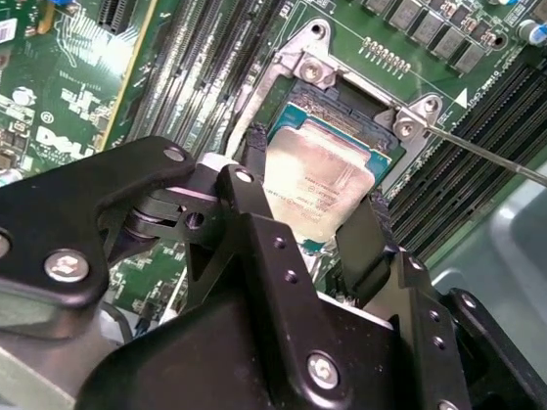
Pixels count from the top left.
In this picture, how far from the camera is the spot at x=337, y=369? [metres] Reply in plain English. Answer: It's roughly 0.063 m from the lens.
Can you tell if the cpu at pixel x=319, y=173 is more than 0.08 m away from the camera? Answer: yes
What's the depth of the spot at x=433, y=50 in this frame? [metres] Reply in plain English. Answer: Somewhere near 0.144 m.
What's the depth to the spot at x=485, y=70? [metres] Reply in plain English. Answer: Looks like 0.152 m.
